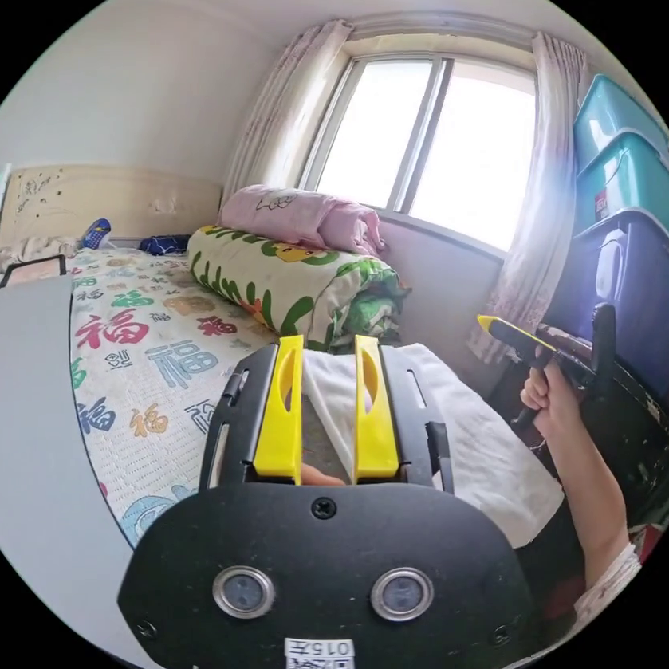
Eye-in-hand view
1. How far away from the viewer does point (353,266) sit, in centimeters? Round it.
Roughly 78 cm from the viewpoint.
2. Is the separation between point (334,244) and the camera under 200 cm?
yes
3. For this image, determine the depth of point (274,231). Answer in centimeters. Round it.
94 cm or so.
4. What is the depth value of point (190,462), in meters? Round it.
The depth is 0.34 m.
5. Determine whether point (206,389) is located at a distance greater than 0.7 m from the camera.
no
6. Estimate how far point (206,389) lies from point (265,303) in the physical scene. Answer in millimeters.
Estimated: 418 mm.
